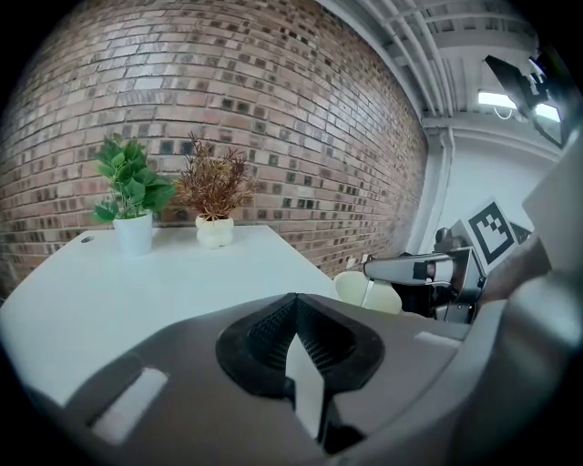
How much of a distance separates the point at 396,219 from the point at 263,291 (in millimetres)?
1894

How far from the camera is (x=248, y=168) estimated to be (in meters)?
0.50

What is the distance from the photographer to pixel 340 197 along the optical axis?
81.7 cm

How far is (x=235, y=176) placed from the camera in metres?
0.30

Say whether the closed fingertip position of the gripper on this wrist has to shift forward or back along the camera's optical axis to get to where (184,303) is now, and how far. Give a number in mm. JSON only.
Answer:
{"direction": "forward", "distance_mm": 60}

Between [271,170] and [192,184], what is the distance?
0.34 metres

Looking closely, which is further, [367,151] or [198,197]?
[367,151]

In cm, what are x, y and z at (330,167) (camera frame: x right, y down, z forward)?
(19.9, -34.8, 70.0)

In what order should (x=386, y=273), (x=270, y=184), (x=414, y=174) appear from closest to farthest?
1. (x=386, y=273)
2. (x=270, y=184)
3. (x=414, y=174)

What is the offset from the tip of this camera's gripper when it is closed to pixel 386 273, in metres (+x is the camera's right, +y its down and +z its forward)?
(0.107, 0.000, 0.037)

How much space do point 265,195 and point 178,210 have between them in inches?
13.53

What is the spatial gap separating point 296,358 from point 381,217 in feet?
4.67

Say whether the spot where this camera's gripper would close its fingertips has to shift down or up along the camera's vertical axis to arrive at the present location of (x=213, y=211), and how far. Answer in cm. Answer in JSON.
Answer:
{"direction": "up", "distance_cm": 10.1}

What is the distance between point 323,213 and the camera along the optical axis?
78.8 centimetres

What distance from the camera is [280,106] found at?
0.46m

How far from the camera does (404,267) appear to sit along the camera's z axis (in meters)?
0.13

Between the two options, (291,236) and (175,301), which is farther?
(291,236)

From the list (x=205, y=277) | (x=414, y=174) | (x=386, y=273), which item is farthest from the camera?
(x=414, y=174)

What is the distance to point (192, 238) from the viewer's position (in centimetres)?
36.9

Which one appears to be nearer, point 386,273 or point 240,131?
point 386,273

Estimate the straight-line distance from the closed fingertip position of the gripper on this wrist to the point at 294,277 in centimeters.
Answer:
19.7

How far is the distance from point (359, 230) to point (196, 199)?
1.10m

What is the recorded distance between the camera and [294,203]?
0.66 m

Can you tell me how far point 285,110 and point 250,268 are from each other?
0.63 m

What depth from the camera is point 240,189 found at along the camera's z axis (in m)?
0.51

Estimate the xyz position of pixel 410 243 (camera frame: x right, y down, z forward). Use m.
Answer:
(2.426, 0.275, 2.353)

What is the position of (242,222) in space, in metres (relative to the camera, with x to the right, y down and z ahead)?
(-0.216, -0.033, 0.560)
